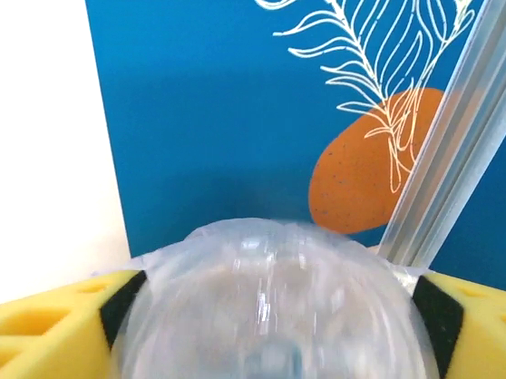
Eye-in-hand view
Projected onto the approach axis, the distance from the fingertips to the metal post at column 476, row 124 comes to 19.7 centimetres.
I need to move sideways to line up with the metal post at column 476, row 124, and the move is 15.6 centimetres to the right.
